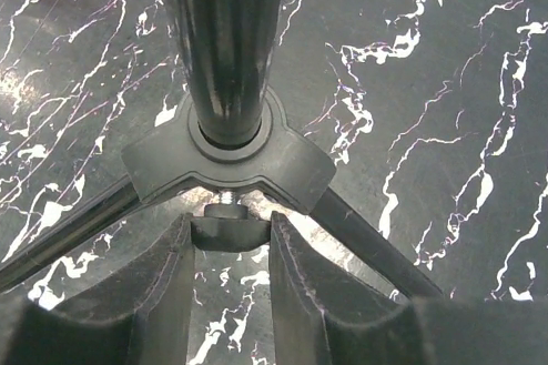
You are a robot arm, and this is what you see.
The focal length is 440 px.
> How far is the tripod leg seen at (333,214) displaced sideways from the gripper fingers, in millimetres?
Right 37 mm
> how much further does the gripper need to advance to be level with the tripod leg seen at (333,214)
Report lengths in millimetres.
8 mm
